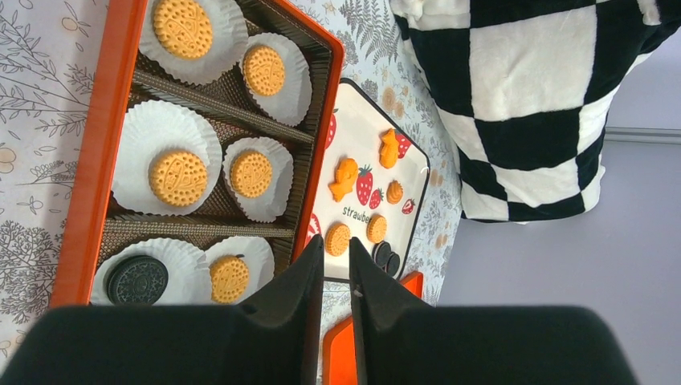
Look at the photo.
### Guess how far point (x=565, y=46) is from the lens. Use inches. No need to be exact.
The estimated depth of point (x=565, y=46) from the camera is 18 inches.

### Which is closer: point (x=158, y=178), point (x=364, y=91)?
Between point (x=158, y=178) and point (x=364, y=91), the one that comes first in depth is point (x=158, y=178).

### depth of point (x=627, y=196)
Use inches. No need to be exact.
From the lens, point (x=627, y=196) is about 32 inches away.

### What's the range from the camera to point (x=361, y=229) (inches)? No need to be exact.
The z-distance from the camera to point (x=361, y=229) is 22 inches.

